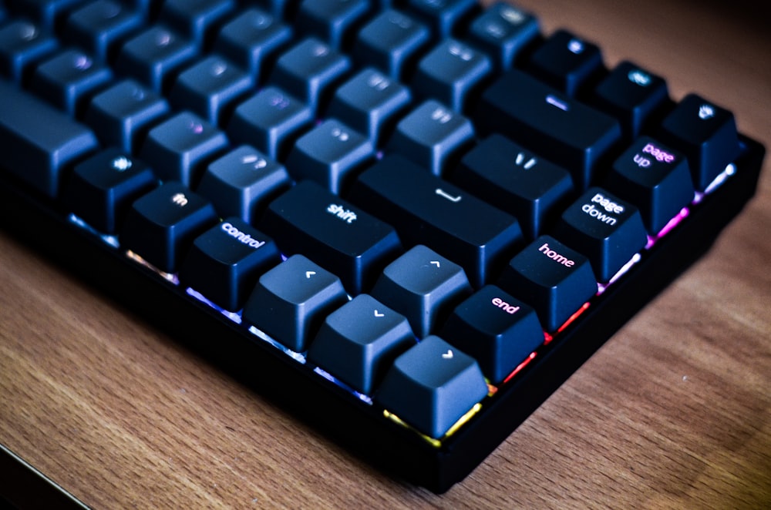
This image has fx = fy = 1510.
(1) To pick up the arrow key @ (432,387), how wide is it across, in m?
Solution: 0.019 m
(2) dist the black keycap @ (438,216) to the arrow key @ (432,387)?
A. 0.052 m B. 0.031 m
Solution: A
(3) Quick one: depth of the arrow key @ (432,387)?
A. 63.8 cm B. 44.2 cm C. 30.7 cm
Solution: C
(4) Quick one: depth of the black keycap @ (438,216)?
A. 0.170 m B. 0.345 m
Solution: B
